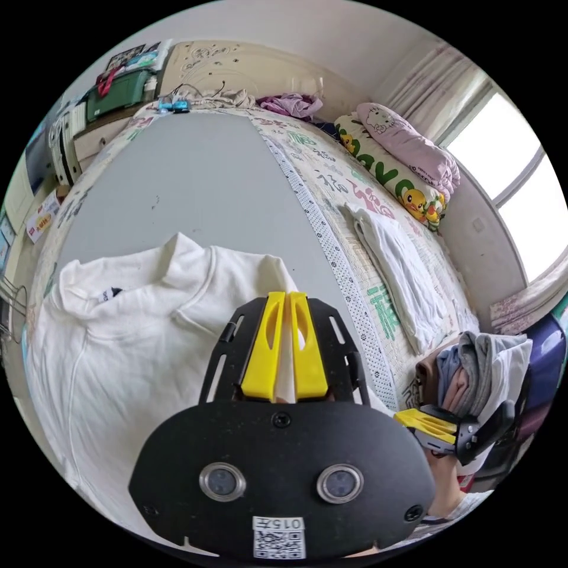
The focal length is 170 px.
- What's the distance from my viewpoint to the spot at pixel (143, 316)?
- Roughly 13.6 centimetres from the viewpoint.
- what is distance of the spot at pixel (262, 283) to the camera
- About 20.4 centimetres from the camera.
- At what distance from the camera does the spot at pixel (363, 327) appear?
- 25.0 centimetres or so.
- Tell me the distance from the camera to the spot at pixel (165, 223).
- Around 19.9 centimetres.
- What's the spatial distance between the spot at pixel (277, 216) and the spot at pixel (143, 316)?
- It's about 25.7 centimetres.
